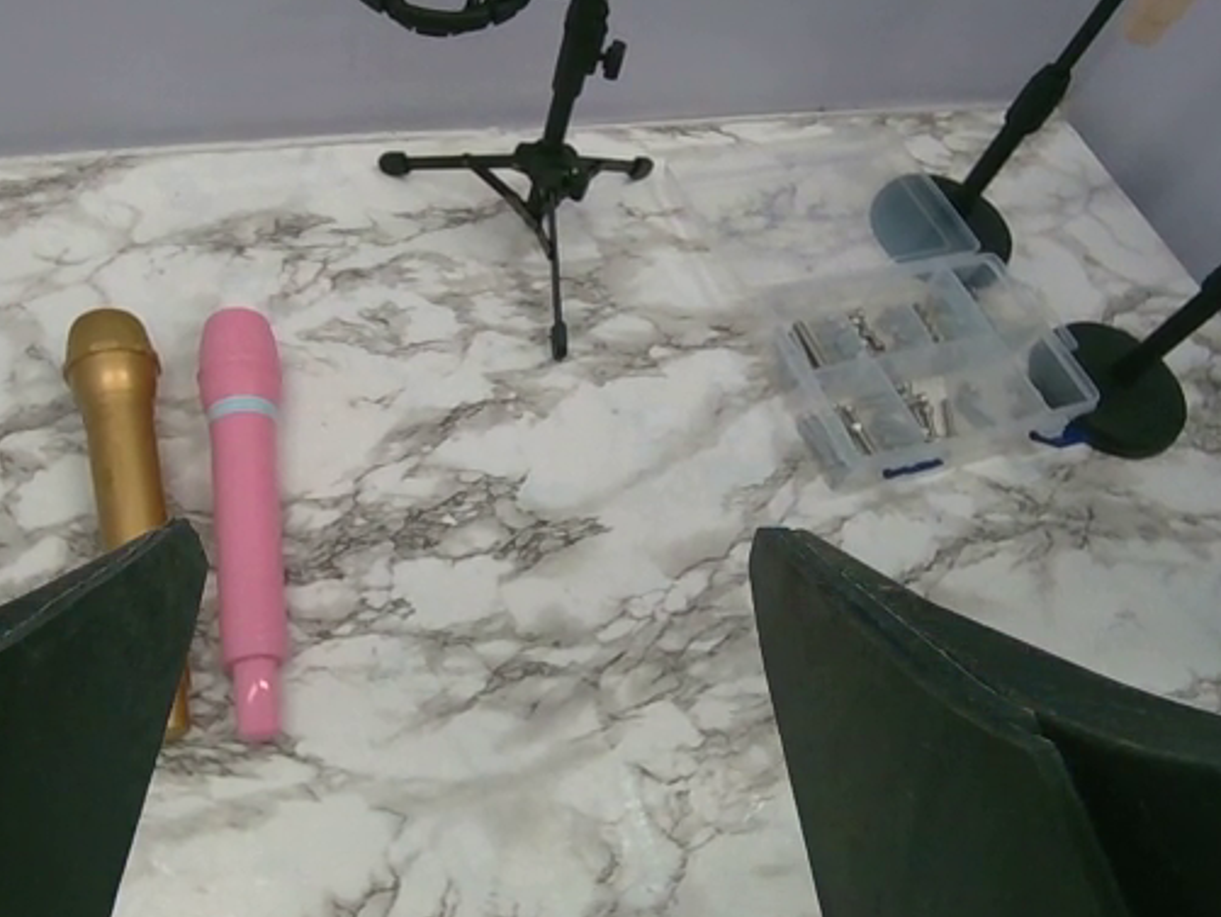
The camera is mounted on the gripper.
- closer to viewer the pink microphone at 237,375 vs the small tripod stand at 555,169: The pink microphone
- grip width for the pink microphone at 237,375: 3.2 centimeters
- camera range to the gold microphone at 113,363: 49.8 centimeters
